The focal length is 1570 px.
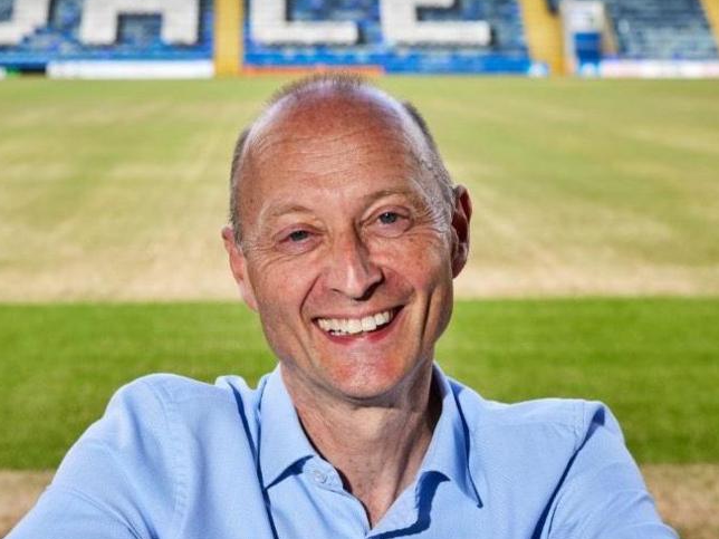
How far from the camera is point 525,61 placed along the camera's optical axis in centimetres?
5326

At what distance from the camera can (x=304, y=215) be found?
7.58 feet

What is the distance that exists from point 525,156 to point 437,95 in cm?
1546

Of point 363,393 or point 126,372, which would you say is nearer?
point 363,393

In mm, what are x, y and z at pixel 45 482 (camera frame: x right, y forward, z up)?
(-1242, 6159, -843)

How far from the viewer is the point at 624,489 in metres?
2.36

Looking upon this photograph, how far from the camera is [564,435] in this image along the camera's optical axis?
2.37 m

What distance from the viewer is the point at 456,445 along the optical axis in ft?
7.55

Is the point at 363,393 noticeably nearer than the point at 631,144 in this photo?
Yes

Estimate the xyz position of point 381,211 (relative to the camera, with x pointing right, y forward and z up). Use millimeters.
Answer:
(32, 2321, 86)

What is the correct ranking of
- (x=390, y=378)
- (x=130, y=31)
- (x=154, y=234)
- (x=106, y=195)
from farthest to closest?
(x=130, y=31) → (x=106, y=195) → (x=154, y=234) → (x=390, y=378)

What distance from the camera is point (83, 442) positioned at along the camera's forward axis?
2318mm

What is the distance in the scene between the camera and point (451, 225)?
2432mm

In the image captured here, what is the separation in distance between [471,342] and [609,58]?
153 feet

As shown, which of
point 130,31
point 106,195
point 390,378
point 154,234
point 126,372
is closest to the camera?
point 390,378

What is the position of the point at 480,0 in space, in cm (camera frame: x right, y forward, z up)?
(438, 5690, 974)

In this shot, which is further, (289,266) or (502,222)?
(502,222)

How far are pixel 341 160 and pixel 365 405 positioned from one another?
367mm

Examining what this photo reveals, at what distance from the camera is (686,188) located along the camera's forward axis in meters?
16.6

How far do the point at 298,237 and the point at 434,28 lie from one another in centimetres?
5320

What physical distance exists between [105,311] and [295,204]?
7617 mm

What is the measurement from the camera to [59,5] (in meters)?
55.7

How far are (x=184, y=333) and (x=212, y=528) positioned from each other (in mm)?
6830
